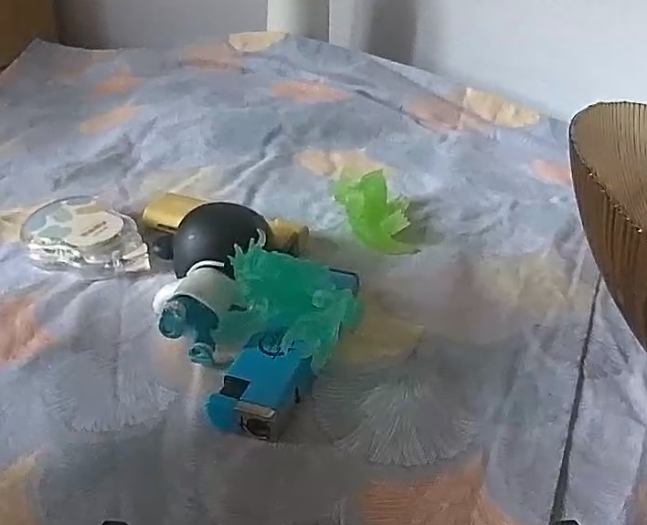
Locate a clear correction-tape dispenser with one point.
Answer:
(83, 236)

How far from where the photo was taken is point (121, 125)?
366 mm

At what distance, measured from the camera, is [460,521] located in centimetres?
14.1

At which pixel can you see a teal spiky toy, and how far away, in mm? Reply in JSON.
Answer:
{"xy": [293, 300], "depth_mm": 185}

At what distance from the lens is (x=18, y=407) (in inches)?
6.76

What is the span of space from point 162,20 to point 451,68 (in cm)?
30.7

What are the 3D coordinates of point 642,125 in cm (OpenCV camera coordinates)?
(16.5, -8.0, 25.9)

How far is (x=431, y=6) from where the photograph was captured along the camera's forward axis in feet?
1.40

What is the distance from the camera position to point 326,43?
398mm

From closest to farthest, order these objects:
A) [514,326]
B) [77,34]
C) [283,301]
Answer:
[283,301]
[514,326]
[77,34]

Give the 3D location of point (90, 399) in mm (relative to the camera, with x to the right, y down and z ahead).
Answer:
(-79, 44, 176)

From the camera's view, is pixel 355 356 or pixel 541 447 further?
pixel 355 356

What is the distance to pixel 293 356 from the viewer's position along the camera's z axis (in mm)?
177

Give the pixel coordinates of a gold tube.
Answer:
(170, 209)

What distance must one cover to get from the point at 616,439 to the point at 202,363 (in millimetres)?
144

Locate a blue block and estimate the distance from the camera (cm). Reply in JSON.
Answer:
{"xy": [266, 383], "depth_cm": 16.9}

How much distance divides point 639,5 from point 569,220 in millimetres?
212

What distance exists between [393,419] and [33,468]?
11.7cm

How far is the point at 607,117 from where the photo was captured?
24.4cm

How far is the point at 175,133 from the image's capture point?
1.125 ft

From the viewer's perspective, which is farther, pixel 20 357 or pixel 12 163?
pixel 12 163
